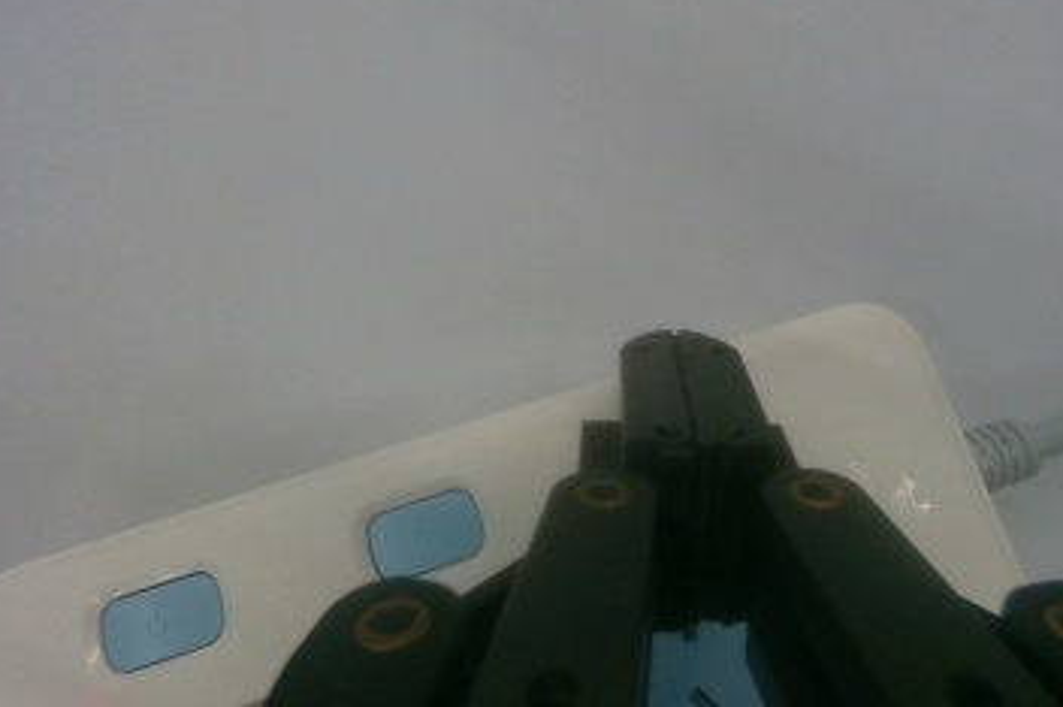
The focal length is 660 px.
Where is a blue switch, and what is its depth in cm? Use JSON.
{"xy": [161, 623], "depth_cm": 10.3}
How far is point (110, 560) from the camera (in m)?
0.105
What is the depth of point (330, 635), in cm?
5.5
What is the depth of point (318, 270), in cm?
14.8
